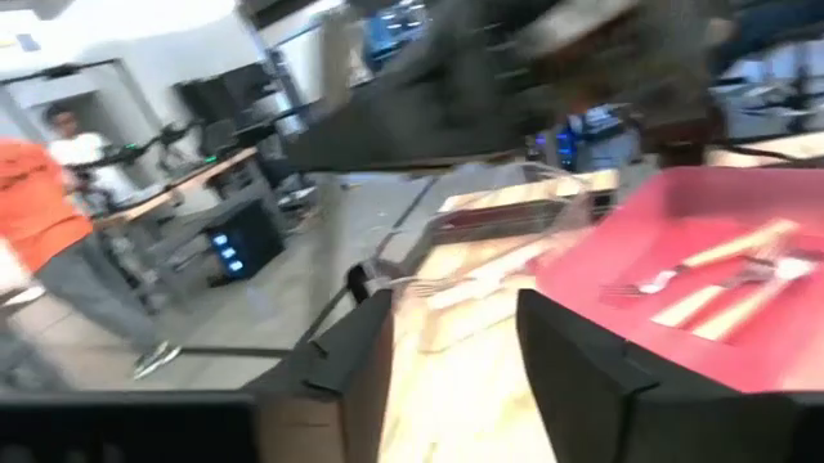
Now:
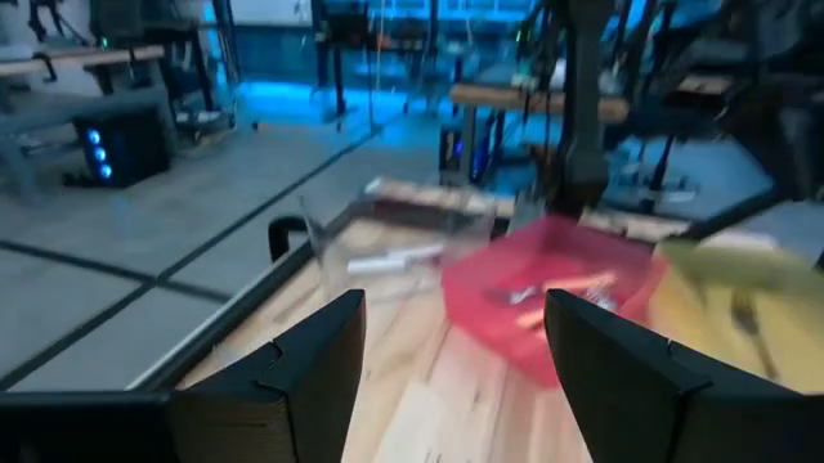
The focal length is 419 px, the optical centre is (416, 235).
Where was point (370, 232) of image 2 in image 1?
[453, 256]
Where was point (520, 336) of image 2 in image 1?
[669, 337]
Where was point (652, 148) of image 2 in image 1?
[780, 61]
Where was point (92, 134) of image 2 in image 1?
[218, 237]
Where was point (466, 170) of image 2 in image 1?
[554, 159]
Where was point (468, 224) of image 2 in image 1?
[561, 213]
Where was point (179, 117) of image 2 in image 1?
[281, 201]
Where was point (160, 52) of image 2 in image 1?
[253, 151]
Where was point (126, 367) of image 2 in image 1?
hidden
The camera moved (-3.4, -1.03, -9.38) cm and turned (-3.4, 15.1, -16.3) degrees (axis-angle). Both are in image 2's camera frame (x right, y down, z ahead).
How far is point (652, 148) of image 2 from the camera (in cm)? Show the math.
In image 1: (780, 61)
Lens distortion: small
Without the rotation = (780, 61) rotated by (3.4, -15.1, 16.3) degrees = (654, 144)
Disparity in y = 144 − 148 = -4 px, too small to triangulate
Estimated depth ≈ 296.4 cm
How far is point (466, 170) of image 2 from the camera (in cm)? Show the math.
In image 1: (554, 159)
Lens distortion: small
Without the rotation = (554, 159) rotated by (3.4, -15.1, 16.3) degrees = (459, 163)
Disparity in x = 459 − 466 = -7 px, too small to triangulate
Estimated depth ≈ 206.2 cm
